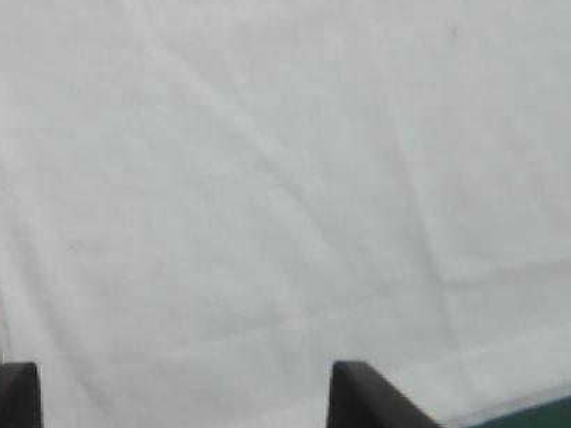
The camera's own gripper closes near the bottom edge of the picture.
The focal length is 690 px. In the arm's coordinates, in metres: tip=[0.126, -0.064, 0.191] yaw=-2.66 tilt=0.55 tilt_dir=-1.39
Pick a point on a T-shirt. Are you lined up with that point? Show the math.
T-shirt: at (274, 178)
Spot straight below the gripper: (126, 376)
Offset right in the image ≈ 0.054 m
Offset up in the image ≈ 0.070 m
Image right, in the arm's axes = (cos(yaw), sin(yaw)) = (cos(-2.66), sin(-2.66)) = (-0.886, -0.463)
Image up, in the arm's axes = (-sin(yaw), cos(yaw)) = (0.463, -0.886)
Move = offset right × image right + offset up × image up = 0.054 × (-0.886, -0.463) + 0.070 × (0.463, -0.886) = (-0.015, -0.087) m
Goal = tip + move = (0.126, -0.064) + (-0.015, -0.087) = (0.111, -0.151) m
Length of the move = √((-0.015)² + (-0.087)²) = 0.088 m
Lined up (within 0.02 m)? 0.088 ≥ 0.02, so no
